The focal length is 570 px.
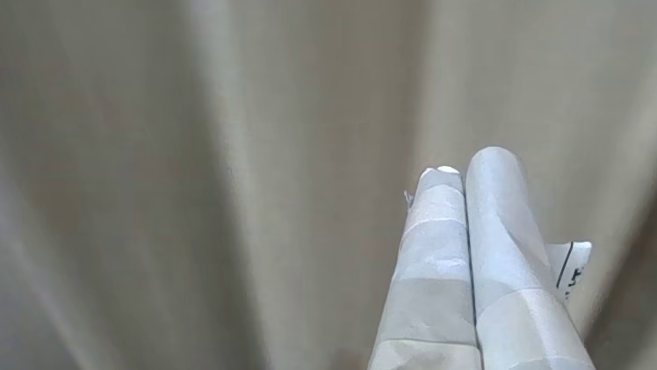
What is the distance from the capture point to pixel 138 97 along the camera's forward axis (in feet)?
1.885

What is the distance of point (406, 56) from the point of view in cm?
48.1

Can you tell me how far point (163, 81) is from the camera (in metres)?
0.573

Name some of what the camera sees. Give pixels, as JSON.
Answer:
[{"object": "pleated curtains", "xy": [116, 161]}]

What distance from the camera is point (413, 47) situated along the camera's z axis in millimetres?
474
